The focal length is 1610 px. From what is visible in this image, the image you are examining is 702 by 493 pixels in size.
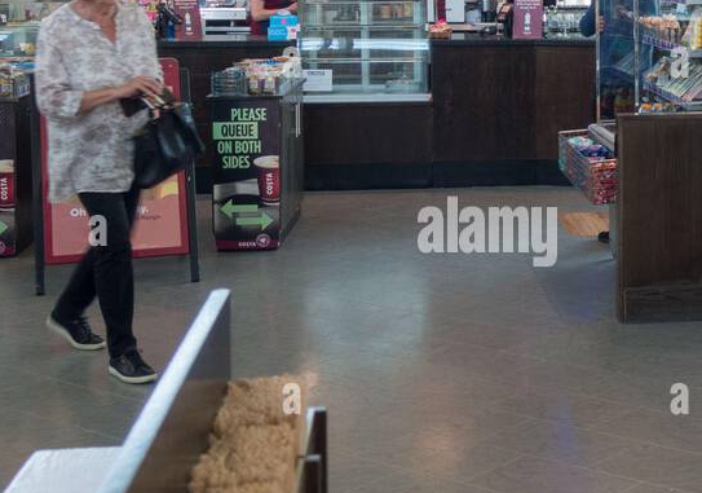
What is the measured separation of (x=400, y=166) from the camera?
1181 centimetres

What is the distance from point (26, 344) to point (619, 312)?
2691 millimetres

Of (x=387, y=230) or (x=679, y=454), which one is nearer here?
(x=679, y=454)

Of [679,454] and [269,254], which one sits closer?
[679,454]

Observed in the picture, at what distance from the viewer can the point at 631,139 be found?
287 inches

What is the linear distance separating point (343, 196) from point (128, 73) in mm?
5304

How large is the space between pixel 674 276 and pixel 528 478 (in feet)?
7.97

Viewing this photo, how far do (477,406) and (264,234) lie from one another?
349cm

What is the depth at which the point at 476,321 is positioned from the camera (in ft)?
24.8

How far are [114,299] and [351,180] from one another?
18.0 feet

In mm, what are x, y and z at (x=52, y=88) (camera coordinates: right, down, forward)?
(-1144, -606, 6335)

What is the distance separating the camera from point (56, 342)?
287 inches

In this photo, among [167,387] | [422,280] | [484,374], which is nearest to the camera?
[167,387]

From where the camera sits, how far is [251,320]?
760 centimetres

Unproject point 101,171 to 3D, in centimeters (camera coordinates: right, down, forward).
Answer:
(-97, -29, 637)

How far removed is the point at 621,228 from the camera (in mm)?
7294

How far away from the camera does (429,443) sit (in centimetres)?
565

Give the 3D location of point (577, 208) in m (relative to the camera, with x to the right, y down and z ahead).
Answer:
(1.53, -0.25, 10.79)

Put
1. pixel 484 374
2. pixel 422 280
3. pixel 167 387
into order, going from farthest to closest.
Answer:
pixel 422 280, pixel 484 374, pixel 167 387

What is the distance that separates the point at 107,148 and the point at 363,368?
1377 mm

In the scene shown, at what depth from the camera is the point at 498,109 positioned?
11.7 meters

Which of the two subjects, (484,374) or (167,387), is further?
(484,374)

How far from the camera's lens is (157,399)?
89.4 inches
